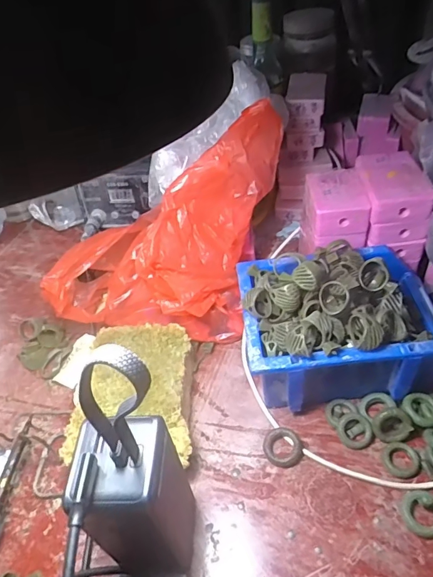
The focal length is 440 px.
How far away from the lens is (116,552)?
29.1 centimetres

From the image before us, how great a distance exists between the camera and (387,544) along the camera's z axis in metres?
0.315

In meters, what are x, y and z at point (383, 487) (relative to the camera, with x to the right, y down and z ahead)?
(0.129, 0.153, 0.340)

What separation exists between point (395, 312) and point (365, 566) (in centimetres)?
18.3

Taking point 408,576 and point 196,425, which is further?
point 196,425

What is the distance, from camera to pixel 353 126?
2.053 feet

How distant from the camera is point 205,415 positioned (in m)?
0.397

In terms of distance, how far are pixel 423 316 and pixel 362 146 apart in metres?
0.319

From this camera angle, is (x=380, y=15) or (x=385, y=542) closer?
(x=385, y=542)

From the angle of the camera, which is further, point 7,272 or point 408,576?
point 7,272

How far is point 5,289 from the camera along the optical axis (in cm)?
54.9

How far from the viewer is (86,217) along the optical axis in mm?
578

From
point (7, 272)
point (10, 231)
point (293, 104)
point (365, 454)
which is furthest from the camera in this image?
point (10, 231)

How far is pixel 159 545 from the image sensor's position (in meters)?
0.298

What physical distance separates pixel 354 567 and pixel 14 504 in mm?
266

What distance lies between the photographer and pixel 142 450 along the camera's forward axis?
0.241 m

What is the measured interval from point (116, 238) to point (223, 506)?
0.257 m

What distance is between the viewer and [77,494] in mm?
213

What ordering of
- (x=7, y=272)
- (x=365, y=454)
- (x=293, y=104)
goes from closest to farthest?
1. (x=365, y=454)
2. (x=293, y=104)
3. (x=7, y=272)

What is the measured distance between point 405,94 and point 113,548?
55.7 centimetres

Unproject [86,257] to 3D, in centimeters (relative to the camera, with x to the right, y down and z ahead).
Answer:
(-12.2, -2.9, 41.2)

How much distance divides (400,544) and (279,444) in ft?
0.361

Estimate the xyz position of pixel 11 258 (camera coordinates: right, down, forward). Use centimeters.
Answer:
(-27.3, -4.0, 58.8)
